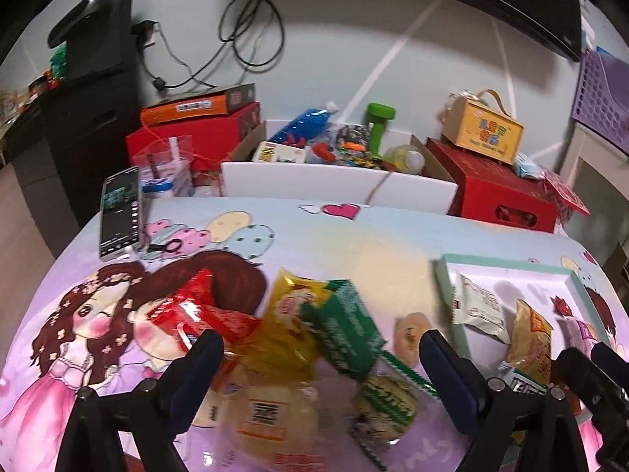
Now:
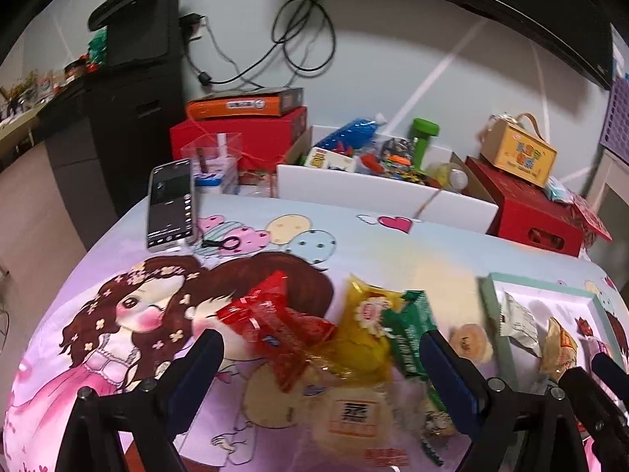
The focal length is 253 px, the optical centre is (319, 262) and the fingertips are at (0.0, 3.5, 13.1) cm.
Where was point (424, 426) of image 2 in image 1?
[357, 429]
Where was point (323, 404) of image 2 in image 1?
[237, 403]
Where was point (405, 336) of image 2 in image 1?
[326, 331]
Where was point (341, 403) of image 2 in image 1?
[252, 403]
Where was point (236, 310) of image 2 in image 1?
[163, 311]
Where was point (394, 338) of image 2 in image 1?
[318, 333]
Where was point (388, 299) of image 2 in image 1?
[313, 291]
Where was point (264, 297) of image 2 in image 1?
[187, 296]
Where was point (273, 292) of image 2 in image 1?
[195, 291]
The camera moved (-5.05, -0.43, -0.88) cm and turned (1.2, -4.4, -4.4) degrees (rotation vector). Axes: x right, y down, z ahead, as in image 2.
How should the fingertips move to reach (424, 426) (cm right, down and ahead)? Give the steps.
Match in image 1: (357, 429)
Lens distortion: too large to triangulate
Estimated depth ≈ 15.5 cm
Right of the camera ≈ 8.2 cm
Down from the camera ≈ 12.8 cm
From the fingertips = (right, down, depth) - fingertips = (8.2, 12.8, 15.5) - (0.0, 3.5, 13.1) = (8.2, 9.3, 2.4) cm
Between the fingers? no
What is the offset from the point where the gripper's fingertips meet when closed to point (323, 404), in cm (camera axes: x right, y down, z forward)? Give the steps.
Match in image 1: (237, 403)
Lens distortion: too large to triangulate
Estimated depth ≈ 14.4 cm
Right of the camera ≈ 0.2 cm
Down from the camera ≈ 9.1 cm
From the fingertips = (right, down, depth) - fingertips = (0.2, 9.1, 14.4) - (0.0, 3.5, 13.1) = (0.2, 5.6, 1.3) cm
Between the fingers? no
